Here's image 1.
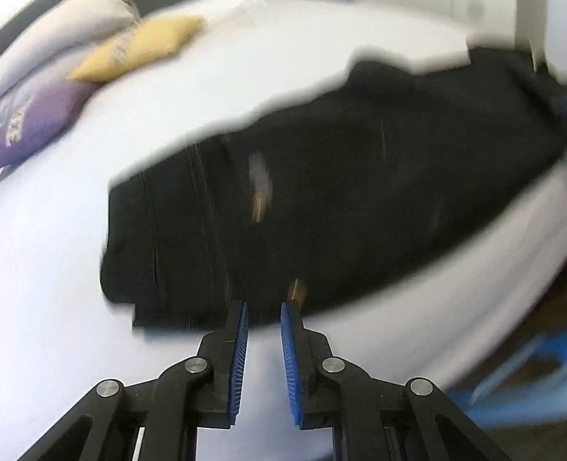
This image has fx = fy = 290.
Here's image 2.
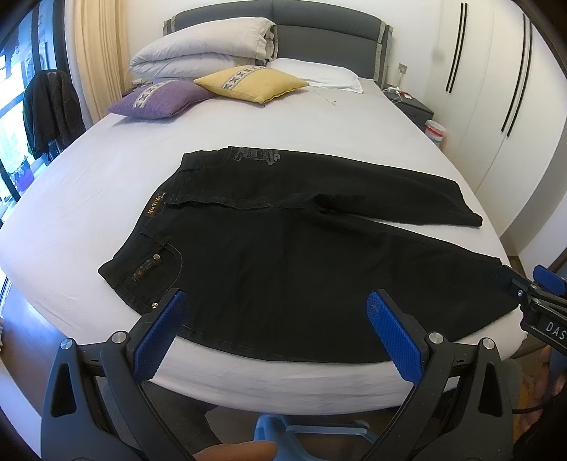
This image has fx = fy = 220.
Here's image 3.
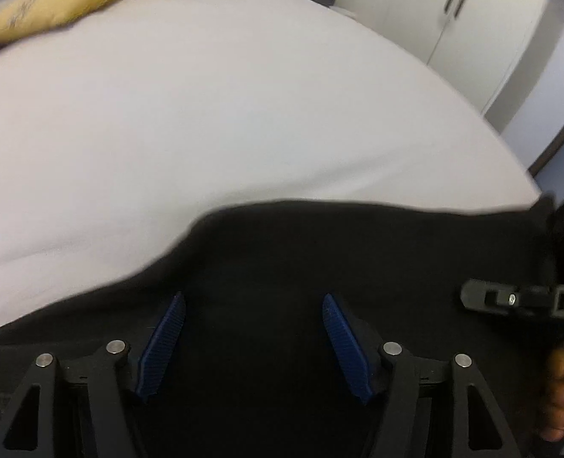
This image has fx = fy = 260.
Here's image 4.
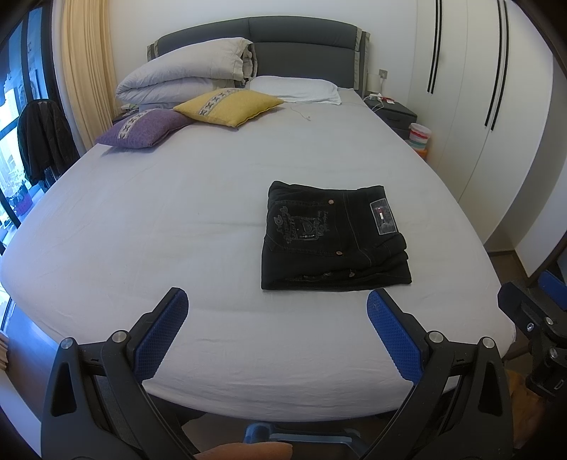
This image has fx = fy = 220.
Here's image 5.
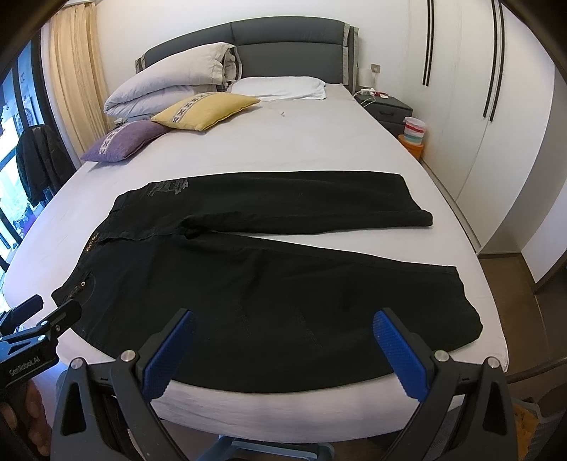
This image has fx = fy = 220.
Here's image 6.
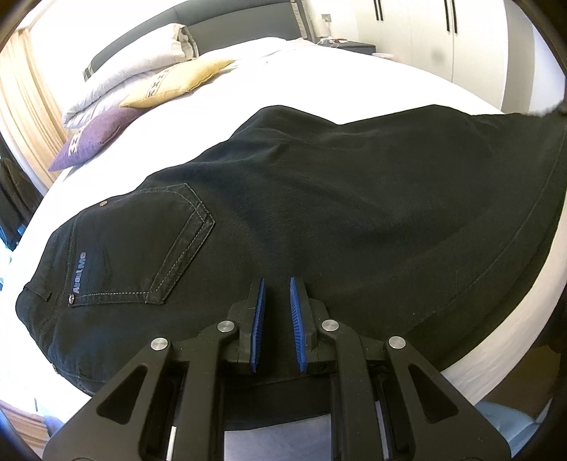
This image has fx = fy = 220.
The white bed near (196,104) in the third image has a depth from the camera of 24.7 cm.
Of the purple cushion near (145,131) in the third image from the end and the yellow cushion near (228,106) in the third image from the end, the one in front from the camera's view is the purple cushion.
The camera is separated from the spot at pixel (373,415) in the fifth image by 18.7 cm.
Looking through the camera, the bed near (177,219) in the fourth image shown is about 43.9 cm away.
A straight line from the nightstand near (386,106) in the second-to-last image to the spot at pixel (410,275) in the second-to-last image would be 188.8 cm long.
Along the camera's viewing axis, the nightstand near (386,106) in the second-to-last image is 149.1 cm out.
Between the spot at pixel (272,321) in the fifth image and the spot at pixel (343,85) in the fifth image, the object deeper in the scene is the spot at pixel (343,85) in the fifth image.
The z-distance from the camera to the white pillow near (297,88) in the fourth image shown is 132.0 cm.
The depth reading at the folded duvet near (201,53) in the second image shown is 99.4 cm.
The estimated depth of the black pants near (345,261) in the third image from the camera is 15.7 cm.
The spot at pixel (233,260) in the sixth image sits 14.2 cm from the camera.
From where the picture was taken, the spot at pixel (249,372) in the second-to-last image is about 23.0 cm away.
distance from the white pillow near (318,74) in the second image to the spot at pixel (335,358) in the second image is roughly 168.5 cm
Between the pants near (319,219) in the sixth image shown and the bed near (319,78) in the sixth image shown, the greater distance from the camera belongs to the bed.
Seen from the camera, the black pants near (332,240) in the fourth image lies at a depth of 36.3 cm.
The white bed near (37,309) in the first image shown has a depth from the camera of 28.2 cm.
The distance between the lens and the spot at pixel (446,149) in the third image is 34.3 cm.
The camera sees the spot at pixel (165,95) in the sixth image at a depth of 68.9 cm.
